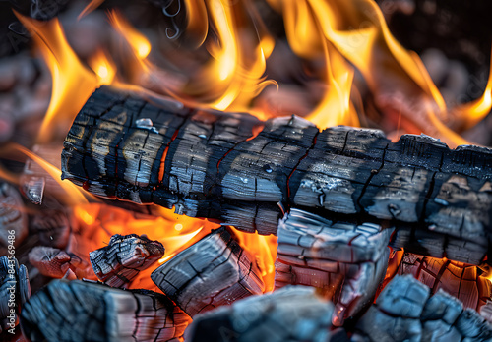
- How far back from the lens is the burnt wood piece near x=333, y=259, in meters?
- I'd estimate 0.30 meters.
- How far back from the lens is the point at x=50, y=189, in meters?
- I'd estimate 0.42 meters.
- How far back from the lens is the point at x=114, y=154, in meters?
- I'd estimate 0.35 meters.
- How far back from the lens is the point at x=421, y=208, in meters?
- I'd estimate 0.31 meters.
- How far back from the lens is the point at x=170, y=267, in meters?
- I'd estimate 0.33 meters.
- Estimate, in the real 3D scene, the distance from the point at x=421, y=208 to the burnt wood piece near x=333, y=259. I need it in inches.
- Around 3 inches.
